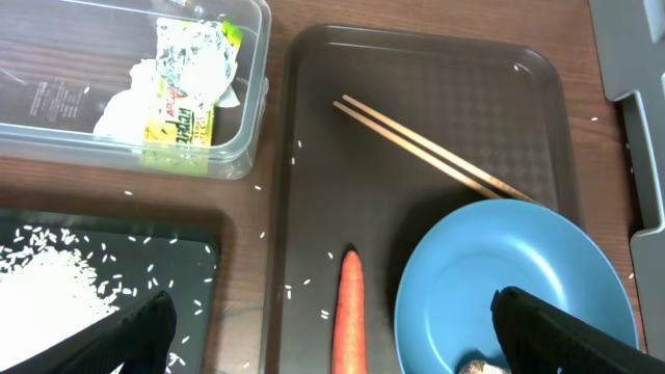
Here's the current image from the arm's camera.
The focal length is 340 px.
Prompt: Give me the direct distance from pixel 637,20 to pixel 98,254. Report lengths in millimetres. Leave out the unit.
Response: 583

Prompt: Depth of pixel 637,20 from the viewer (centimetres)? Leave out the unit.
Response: 36.2

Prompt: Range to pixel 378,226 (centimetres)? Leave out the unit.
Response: 31.6

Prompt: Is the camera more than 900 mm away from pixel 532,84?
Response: No

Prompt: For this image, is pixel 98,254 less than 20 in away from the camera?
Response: Yes

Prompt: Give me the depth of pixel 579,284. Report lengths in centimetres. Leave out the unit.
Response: 29.8

